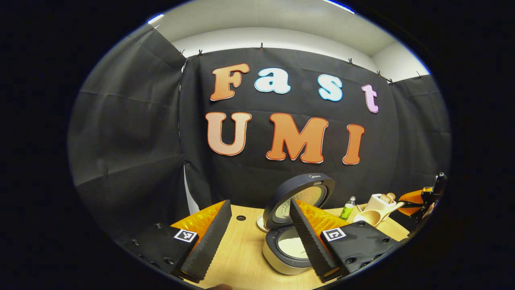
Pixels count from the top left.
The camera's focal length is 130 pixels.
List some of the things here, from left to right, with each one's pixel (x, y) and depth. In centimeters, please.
orange letter: [215, 119], 81.7 cm
orange letter: [225, 76], 76.5 cm
black curtain: [248, 178], 83.7 cm
blue letter: [275, 79], 73.6 cm
orange letter: [286, 131], 74.5 cm
blue letter: [330, 90], 69.4 cm
green bottle: [349, 206], 49.9 cm
orange letter: [352, 157], 71.8 cm

